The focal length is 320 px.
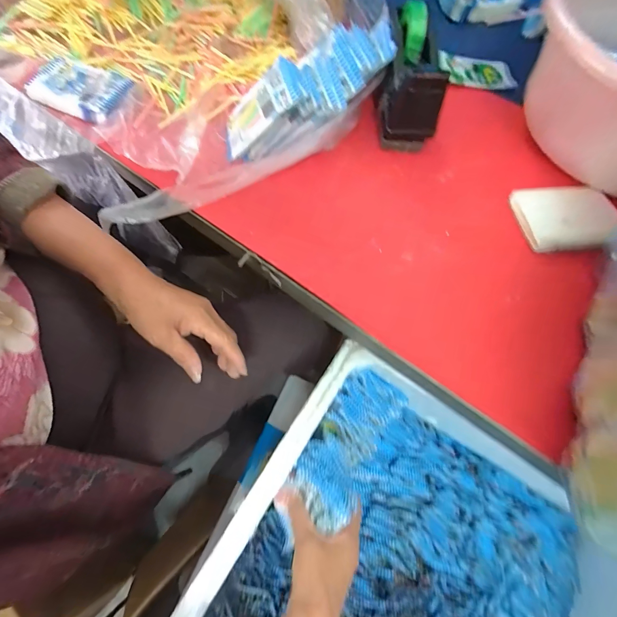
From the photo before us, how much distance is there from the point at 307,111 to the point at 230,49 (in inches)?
8.24

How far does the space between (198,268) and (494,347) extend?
0.35m

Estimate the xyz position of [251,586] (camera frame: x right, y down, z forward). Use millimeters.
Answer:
(-73, 353, 400)

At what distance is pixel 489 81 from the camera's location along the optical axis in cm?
44.0

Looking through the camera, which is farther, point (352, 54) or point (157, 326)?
point (352, 54)

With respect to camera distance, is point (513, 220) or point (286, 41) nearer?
point (513, 220)

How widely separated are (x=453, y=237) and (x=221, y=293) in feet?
0.96

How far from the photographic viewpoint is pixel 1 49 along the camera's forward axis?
1.388ft

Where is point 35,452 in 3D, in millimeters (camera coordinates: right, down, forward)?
(-171, 90, 198)

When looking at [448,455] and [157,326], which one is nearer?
[157,326]

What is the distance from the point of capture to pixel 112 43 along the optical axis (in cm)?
45.4

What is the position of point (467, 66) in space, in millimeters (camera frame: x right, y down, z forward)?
(229, -347, 453)

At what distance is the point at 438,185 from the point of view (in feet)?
1.17

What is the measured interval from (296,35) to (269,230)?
29.8 centimetres

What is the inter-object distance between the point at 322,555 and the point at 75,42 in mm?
725

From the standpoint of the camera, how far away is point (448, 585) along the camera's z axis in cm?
40.4

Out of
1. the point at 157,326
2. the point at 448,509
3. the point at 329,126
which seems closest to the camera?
the point at 157,326

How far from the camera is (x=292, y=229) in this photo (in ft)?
1.10

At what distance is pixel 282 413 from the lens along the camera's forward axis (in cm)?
58.6

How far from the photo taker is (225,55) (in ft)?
1.38

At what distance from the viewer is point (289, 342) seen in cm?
45.0

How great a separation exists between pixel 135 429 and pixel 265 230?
25.8cm

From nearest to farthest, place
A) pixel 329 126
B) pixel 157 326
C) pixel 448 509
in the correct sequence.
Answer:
pixel 157 326, pixel 329 126, pixel 448 509
